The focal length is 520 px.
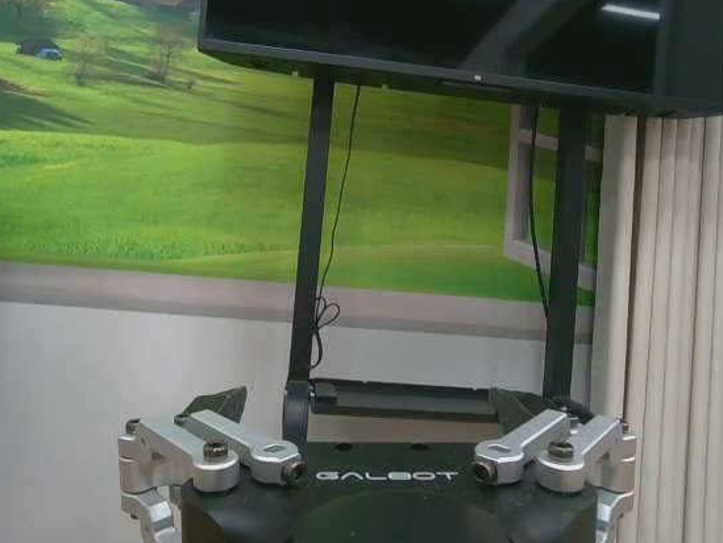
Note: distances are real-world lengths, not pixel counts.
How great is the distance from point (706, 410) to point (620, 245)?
0.366 metres

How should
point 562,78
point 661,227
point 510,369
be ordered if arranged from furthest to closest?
point 510,369 → point 661,227 → point 562,78

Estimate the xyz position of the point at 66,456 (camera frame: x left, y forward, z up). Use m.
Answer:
(0.624, 1.052, -0.392)

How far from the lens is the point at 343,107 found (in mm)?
1128

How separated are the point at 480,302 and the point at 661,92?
52.4 cm

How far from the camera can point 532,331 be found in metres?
1.154

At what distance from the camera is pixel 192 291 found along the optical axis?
3.578 feet

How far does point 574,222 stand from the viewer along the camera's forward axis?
41.38 inches

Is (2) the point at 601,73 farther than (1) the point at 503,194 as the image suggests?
No

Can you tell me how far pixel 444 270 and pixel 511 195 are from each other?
22.8 centimetres

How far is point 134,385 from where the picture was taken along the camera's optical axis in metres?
1.072

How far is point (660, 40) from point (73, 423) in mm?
1379

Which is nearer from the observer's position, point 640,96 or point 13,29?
point 640,96

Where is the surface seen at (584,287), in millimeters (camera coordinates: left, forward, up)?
(-498, 1166, -38)

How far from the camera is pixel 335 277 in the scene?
3.670 feet

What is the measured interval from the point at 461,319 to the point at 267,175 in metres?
0.528

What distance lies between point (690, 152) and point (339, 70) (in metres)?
0.732

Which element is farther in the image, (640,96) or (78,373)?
(78,373)

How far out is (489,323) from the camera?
1145mm

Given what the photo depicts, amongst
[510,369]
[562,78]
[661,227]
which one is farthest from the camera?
[510,369]

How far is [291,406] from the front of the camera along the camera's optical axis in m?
0.846

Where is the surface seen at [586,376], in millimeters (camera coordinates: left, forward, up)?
(-500, 1151, -234)

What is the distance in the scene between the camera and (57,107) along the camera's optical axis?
1.081 m
